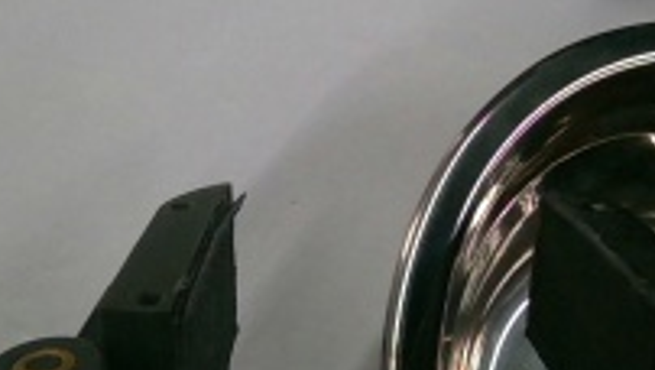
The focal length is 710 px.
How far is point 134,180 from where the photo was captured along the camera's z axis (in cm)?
14.6

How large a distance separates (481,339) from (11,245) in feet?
0.300

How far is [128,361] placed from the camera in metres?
0.073

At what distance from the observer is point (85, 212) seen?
0.141 meters

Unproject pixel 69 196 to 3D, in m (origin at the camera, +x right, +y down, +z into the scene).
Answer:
(-0.052, 0.002, 0.142)

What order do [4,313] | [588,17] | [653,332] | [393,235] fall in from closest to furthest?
1. [653,332]
2. [4,313]
3. [393,235]
4. [588,17]

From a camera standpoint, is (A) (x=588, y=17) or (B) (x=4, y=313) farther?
(A) (x=588, y=17)

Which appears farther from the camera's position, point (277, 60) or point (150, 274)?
point (277, 60)

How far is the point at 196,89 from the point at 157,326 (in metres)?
0.091

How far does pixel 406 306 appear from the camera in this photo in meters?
0.102

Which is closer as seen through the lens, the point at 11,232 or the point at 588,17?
the point at 11,232

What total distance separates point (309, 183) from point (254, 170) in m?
0.012

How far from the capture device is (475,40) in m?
0.174

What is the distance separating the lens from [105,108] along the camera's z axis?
0.150 metres

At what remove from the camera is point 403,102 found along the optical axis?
0.540ft

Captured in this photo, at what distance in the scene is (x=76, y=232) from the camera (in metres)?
0.140

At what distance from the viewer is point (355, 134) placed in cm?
15.9

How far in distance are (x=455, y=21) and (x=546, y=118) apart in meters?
0.063

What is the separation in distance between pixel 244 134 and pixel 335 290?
0.128 feet

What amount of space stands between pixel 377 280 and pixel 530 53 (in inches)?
2.83

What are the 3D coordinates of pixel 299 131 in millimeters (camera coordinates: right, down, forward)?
(-6, -12, 157)

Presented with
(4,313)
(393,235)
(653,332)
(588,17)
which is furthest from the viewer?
(588,17)

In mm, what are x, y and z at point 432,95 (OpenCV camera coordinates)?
(25, -21, 166)
